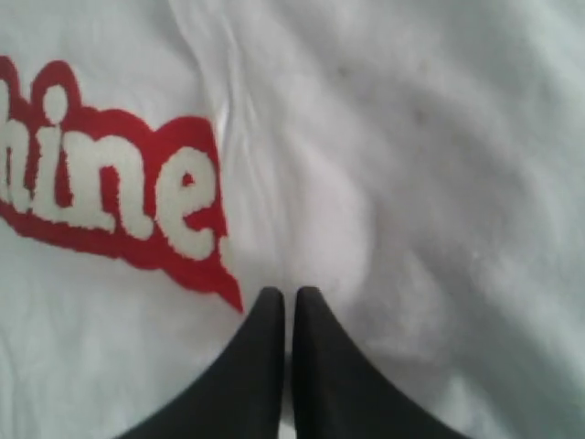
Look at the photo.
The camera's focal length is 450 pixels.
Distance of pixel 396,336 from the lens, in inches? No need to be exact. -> About 5 inches from the camera.
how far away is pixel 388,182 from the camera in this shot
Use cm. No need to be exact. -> About 12 centimetres.
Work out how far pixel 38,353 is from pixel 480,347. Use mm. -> Approximately 223 millimetres.
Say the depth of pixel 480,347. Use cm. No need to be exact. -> It's 11 centimetres away.
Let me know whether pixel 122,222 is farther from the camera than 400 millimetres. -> No
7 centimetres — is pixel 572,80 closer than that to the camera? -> No
